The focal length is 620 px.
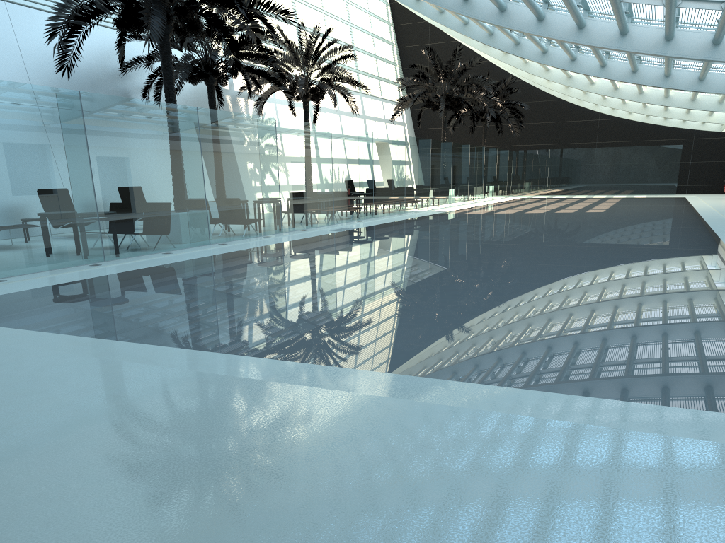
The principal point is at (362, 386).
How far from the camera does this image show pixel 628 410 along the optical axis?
11.8 ft

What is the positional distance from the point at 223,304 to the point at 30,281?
3.64 meters

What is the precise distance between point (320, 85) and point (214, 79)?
566cm

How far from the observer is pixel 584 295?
7.05 meters

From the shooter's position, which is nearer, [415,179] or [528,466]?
[528,466]

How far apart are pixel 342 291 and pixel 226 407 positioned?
417 centimetres

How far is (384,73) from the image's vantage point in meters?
37.4

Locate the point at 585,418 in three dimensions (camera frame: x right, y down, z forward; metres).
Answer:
(1.25, 0.18, 3.48)

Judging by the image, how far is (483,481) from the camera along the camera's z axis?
8.95ft

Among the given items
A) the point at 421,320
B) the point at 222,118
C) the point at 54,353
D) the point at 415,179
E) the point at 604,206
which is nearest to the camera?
the point at 54,353

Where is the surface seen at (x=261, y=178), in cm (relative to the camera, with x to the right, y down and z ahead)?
(-234, -482, 1430)

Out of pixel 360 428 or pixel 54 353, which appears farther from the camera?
pixel 54 353

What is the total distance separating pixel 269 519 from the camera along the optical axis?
2.46 meters

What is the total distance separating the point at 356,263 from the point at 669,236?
7.54 m

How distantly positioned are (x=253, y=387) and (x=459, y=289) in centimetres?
422

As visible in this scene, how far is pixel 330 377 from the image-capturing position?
430 centimetres

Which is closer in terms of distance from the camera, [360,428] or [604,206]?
[360,428]

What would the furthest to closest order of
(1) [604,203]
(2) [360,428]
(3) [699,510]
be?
(1) [604,203]
(2) [360,428]
(3) [699,510]

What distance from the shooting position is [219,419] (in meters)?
3.50

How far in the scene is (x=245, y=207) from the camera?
1387 centimetres

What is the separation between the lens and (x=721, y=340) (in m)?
5.09

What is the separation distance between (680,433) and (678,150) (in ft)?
121

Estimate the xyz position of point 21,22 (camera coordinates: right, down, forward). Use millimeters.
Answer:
(-8831, -9441, 15990)
